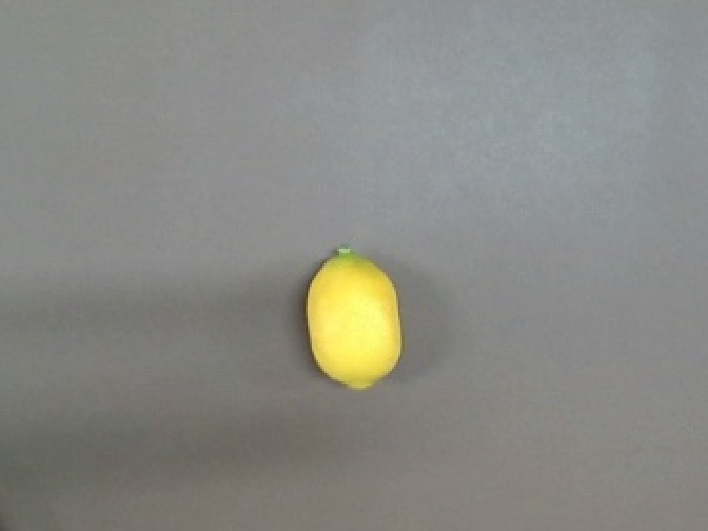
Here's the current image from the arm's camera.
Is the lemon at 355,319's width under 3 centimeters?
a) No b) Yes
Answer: a
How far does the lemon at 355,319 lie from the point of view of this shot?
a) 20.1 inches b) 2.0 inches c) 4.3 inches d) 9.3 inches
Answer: a
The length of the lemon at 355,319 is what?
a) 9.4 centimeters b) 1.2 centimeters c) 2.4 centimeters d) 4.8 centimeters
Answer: a
